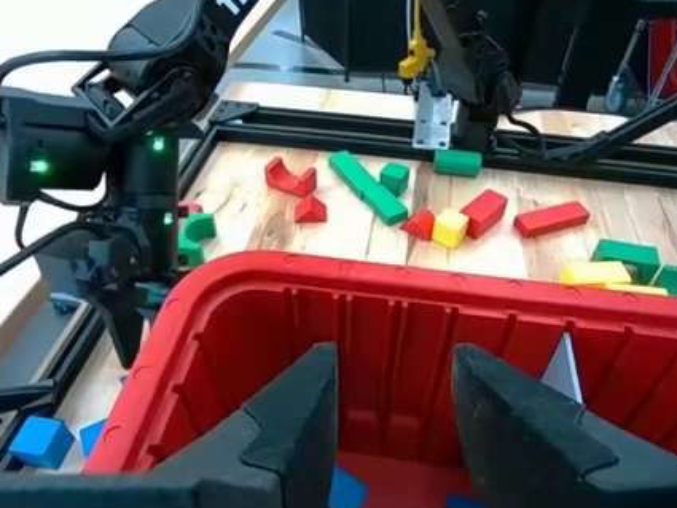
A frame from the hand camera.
Getting the fingertips onto the blue block located at column 42, row 445 requires moving 25.1 cm to the left, 20.7 cm down and 23.4 cm forward.
